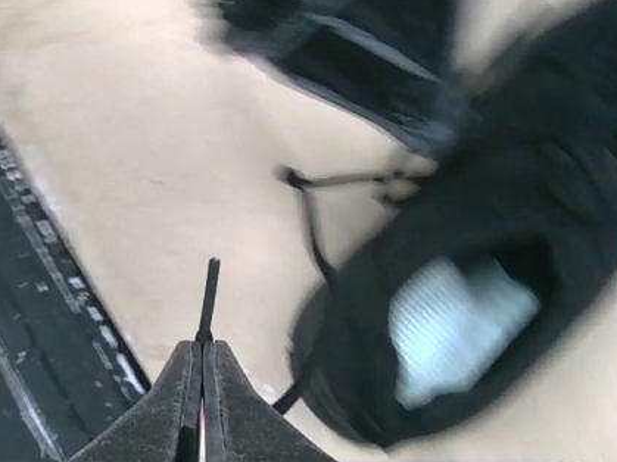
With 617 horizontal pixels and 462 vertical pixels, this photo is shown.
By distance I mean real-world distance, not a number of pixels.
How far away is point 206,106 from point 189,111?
0.033 ft

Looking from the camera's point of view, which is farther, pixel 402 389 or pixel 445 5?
pixel 402 389

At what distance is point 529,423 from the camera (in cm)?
33.1

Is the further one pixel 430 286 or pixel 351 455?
pixel 351 455

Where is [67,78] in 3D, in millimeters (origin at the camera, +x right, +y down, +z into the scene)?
(-140, -89, 362)

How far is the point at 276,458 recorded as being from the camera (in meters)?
0.079

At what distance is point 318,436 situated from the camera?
1.094 ft

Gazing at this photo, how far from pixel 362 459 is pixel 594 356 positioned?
0.408 ft

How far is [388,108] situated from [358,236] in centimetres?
13.4

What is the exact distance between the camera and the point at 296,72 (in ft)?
0.668

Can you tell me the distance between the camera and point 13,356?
1.121 feet

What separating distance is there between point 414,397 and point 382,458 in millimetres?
120

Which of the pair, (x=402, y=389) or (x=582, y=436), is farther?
(x=582, y=436)

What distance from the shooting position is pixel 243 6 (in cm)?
16.9

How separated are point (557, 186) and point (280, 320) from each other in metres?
0.156

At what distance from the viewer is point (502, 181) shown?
25.2cm

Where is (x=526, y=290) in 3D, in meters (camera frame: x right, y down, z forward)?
(0.083, 0.024, 0.263)

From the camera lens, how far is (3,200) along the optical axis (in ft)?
1.160

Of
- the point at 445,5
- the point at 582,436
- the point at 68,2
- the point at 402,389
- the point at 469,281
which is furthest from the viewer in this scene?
the point at 68,2

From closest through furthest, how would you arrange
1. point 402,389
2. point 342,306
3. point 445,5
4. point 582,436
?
point 445,5, point 402,389, point 342,306, point 582,436

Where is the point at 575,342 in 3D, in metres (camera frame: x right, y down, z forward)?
(0.130, 0.056, 0.334)

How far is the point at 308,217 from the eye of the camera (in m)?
0.347

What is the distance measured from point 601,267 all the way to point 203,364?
0.177 metres
